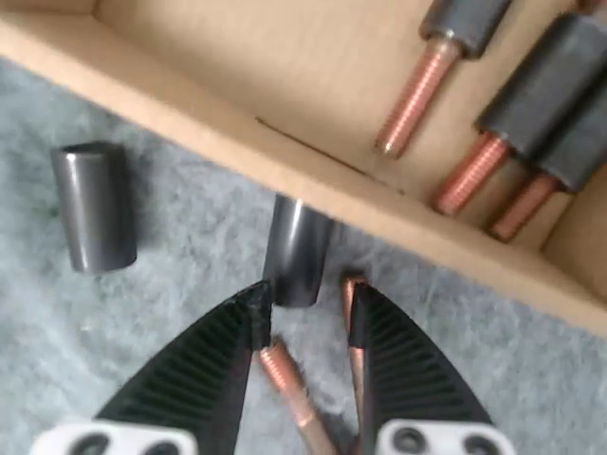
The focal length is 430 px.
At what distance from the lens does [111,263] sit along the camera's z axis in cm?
13.2

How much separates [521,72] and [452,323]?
0.086 m

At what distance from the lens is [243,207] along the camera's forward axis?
0.142m

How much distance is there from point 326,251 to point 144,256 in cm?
6.1

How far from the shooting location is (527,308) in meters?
0.156

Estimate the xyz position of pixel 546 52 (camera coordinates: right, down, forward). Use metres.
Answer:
(0.069, -0.048, 0.120)

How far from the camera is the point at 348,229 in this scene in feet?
0.474

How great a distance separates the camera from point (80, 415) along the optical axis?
15.8 centimetres

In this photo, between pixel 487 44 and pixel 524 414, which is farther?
pixel 524 414

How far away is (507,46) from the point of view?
13.1 centimetres

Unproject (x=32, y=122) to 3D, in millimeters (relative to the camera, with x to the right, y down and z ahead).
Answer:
(-81, -31, 131)

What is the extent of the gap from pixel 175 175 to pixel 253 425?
9.7cm

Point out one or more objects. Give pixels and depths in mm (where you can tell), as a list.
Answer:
- dark sleeve [299,251]: 130 mm
- cardboard box [190,123]

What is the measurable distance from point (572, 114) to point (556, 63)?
0.050 feet

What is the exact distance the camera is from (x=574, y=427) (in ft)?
0.561

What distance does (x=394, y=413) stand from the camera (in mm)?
81

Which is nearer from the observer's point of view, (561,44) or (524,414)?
(561,44)
